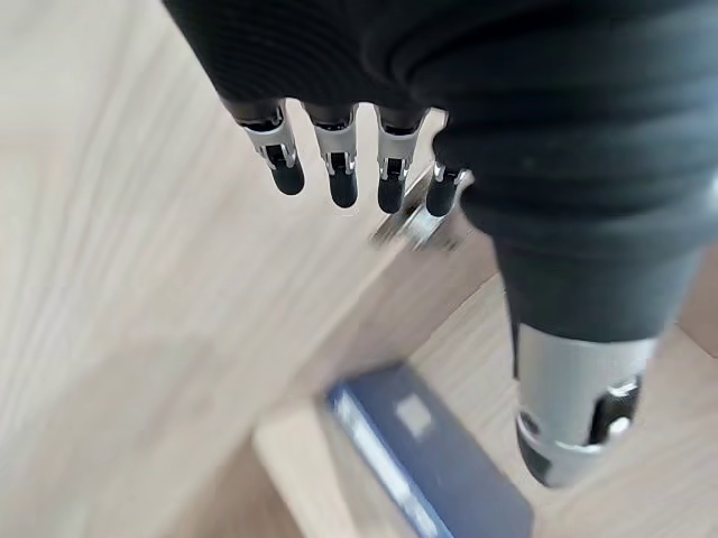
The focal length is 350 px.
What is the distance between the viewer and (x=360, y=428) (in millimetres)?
419

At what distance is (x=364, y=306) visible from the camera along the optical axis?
33.7 cm

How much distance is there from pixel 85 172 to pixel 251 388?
226mm

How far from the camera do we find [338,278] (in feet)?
0.955

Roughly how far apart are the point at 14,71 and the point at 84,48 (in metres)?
0.028

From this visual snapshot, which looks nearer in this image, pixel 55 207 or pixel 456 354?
pixel 55 207

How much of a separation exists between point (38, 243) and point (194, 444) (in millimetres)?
243

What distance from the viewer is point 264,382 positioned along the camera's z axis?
336 millimetres

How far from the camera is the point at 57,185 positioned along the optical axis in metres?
0.167

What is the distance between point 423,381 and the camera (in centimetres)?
57.2

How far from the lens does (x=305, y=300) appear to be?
0.955 feet

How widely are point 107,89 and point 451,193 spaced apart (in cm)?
15.8

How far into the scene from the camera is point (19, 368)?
0.696 ft

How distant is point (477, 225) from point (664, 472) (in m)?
0.611

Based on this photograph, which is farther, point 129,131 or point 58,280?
point 58,280

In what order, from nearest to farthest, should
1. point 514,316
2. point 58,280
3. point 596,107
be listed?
point 596,107 < point 514,316 < point 58,280

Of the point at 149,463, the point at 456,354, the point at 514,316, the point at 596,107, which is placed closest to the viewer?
the point at 596,107

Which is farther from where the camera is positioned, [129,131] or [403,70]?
[129,131]

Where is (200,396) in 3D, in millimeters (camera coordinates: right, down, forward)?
(-144, 95, 305)

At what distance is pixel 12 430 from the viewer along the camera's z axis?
236 mm

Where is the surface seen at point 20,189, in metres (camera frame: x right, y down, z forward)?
(-0.160, -0.046, 0.161)

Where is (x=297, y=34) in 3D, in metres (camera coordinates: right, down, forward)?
(-0.012, -0.046, 0.064)

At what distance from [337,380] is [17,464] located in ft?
0.922
